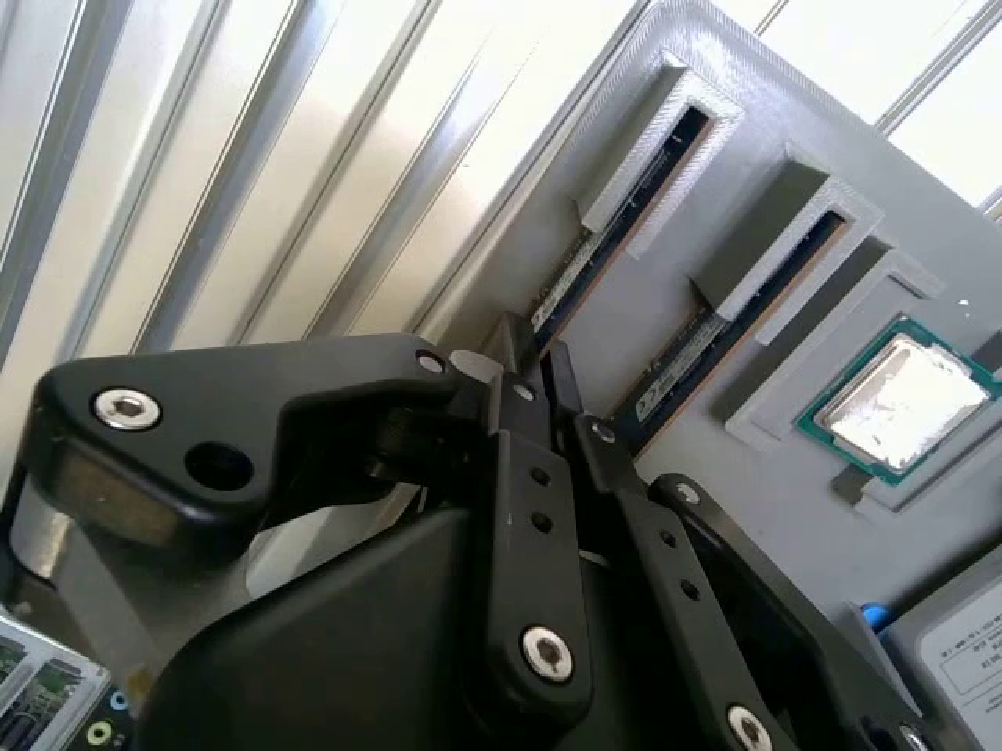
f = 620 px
What width must the gripper clear to close on the processor chip? 3.4 centimetres
Work out how far the processor chip is from the camera's viewpoint. 15.0 centimetres
